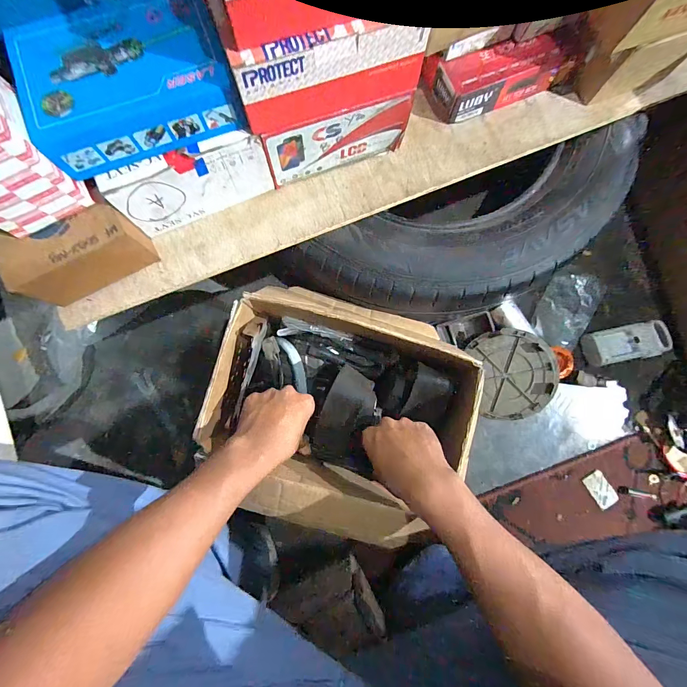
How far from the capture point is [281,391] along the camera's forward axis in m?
0.429

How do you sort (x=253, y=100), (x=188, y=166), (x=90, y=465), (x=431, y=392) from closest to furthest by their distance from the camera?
(x=253, y=100)
(x=188, y=166)
(x=431, y=392)
(x=90, y=465)

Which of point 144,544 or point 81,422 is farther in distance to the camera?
point 81,422

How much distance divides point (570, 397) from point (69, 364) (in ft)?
2.965

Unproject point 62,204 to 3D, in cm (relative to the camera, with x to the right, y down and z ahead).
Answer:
(-28.0, -13.8, 34.3)

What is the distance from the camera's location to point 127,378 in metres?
0.623

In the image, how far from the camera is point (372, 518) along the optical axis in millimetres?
440

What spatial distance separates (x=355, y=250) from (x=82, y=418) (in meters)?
0.562

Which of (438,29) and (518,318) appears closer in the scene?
(438,29)

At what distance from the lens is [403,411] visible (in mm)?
452

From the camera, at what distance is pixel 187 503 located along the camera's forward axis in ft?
0.983

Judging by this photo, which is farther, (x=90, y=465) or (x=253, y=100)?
(x=90, y=465)

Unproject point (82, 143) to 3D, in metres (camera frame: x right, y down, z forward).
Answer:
(-0.237, -0.182, 0.313)

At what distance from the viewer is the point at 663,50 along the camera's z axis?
41.3 centimetres

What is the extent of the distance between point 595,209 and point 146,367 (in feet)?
2.470

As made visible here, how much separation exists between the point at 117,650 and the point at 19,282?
337 mm

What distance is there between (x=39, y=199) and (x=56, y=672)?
0.374 meters

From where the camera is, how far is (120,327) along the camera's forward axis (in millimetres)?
625

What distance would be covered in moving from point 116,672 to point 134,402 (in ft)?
1.498

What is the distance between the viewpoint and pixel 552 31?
1.409 feet

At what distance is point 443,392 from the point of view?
0.432 m

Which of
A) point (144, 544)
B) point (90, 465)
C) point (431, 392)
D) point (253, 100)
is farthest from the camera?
point (90, 465)

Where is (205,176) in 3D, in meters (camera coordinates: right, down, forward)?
(-0.154, -0.186, 0.382)
